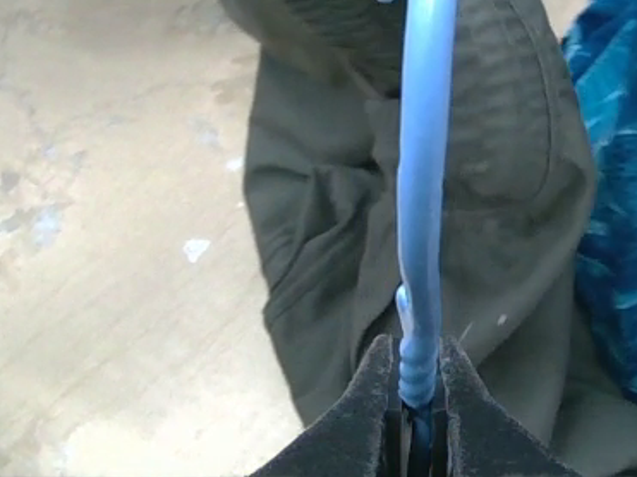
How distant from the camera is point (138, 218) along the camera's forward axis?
513mm

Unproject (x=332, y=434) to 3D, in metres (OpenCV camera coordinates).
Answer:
(0.002, 0.025, 0.093)

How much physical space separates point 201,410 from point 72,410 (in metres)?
0.077

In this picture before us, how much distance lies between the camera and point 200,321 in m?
0.464

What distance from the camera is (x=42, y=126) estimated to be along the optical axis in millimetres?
574

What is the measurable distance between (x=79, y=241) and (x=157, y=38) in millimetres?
182

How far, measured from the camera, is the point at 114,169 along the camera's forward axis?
1.771 feet

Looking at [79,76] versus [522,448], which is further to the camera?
[79,76]

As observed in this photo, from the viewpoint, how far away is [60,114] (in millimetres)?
578

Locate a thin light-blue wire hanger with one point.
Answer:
(426, 162)

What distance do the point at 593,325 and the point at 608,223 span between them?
0.198 ft

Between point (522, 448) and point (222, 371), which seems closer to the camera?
point (522, 448)

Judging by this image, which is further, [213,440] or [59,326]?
[59,326]

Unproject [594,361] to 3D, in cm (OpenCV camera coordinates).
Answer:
(13.2, 5.9, 34.1)

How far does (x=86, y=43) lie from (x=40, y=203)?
0.148m

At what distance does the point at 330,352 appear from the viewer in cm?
41.1

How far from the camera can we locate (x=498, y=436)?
90 mm

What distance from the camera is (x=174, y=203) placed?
515 millimetres
